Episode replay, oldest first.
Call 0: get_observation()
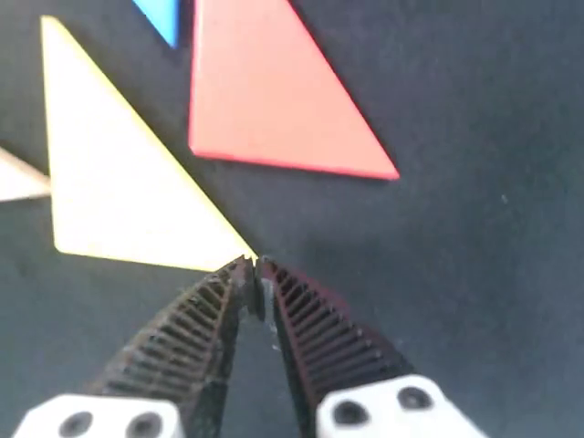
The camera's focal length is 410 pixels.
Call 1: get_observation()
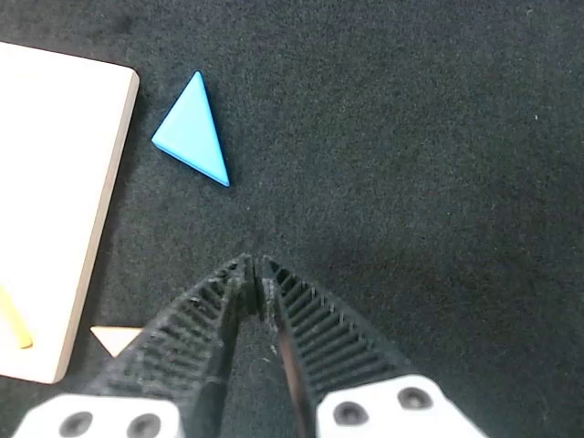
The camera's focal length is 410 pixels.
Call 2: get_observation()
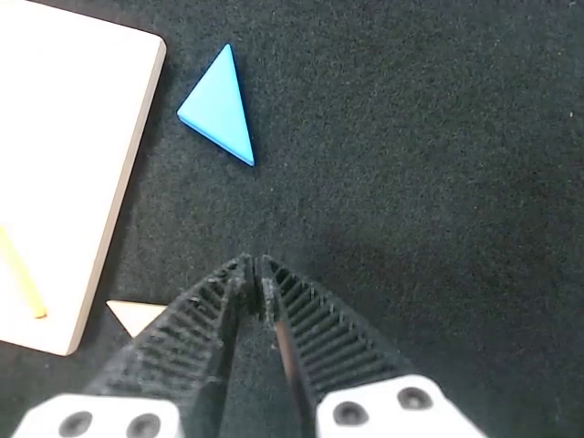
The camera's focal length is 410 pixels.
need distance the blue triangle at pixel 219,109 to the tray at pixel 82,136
~51mm
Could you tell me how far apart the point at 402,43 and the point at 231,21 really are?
~70mm
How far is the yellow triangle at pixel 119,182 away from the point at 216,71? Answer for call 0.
~48mm
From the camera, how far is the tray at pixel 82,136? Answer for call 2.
~153mm
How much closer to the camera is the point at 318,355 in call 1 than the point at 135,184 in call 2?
67mm
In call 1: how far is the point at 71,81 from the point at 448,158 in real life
~155mm
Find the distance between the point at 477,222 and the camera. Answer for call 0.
~158mm
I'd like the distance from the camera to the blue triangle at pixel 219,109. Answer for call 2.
~155mm
